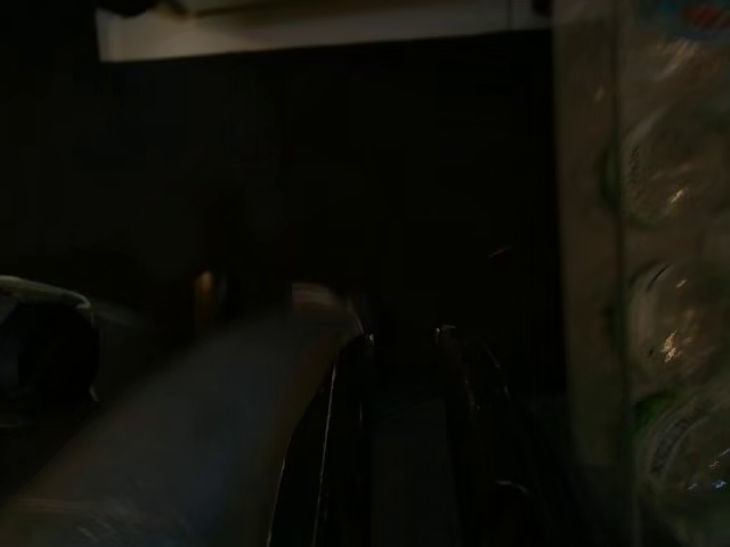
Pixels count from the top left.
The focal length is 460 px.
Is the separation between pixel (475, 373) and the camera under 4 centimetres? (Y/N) N
